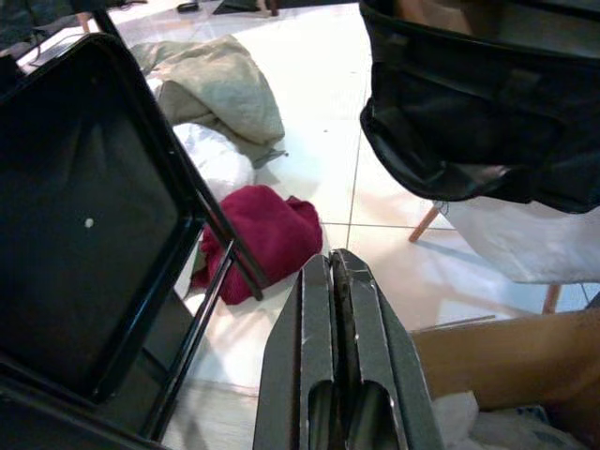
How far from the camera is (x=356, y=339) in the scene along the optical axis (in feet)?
0.234

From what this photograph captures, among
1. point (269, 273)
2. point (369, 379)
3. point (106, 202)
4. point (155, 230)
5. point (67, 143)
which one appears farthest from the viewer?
point (269, 273)

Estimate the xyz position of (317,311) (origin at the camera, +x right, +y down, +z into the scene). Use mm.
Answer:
(3, 18, 78)

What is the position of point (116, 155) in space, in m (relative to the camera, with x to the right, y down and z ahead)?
(-0.260, -0.095, 0.535)

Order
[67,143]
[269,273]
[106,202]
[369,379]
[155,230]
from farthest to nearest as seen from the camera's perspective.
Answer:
[269,273] → [155,230] → [106,202] → [67,143] → [369,379]

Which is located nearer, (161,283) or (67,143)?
(67,143)

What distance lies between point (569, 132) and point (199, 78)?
877 mm

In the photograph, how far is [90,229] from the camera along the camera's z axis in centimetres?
50.1

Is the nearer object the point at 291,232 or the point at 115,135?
the point at 115,135

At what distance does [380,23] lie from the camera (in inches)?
22.89

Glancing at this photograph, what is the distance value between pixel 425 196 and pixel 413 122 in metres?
0.118

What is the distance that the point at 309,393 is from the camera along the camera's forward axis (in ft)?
0.215

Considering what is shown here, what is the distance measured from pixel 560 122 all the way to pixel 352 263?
488 mm

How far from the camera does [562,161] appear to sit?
0.486 m

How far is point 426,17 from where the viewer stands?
0.559 metres

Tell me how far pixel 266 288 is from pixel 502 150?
0.638 meters

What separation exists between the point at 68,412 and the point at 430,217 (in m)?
0.832

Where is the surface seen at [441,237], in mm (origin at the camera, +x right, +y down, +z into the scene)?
(369, 39, 1021)

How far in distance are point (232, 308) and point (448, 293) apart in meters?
0.530

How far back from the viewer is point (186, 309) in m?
0.856

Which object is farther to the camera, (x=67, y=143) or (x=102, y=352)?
(x=102, y=352)

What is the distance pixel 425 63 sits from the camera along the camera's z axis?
549 mm

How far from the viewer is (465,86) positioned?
1.690 ft
